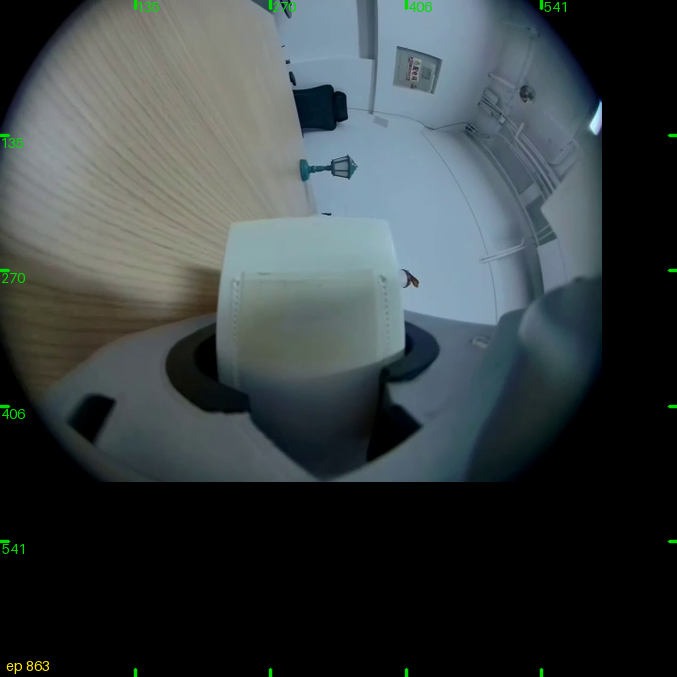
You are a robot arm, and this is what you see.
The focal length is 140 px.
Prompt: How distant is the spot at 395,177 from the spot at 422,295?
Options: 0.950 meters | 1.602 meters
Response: 0.950 meters

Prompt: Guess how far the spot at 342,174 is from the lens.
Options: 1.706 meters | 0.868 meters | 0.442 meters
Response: 0.442 meters

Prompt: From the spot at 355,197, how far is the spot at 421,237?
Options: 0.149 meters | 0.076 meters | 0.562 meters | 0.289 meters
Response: 0.562 meters

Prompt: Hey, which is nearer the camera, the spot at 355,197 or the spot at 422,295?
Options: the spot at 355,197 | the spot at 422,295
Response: the spot at 422,295

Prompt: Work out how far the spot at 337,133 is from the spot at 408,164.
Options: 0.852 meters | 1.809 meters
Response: 0.852 meters

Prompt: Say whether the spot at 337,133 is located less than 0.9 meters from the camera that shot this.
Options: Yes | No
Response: No

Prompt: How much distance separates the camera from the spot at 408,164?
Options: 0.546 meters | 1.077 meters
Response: 1.077 meters

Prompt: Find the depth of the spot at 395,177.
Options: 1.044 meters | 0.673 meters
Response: 1.044 meters

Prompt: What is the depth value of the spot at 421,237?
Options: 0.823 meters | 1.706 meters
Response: 0.823 meters

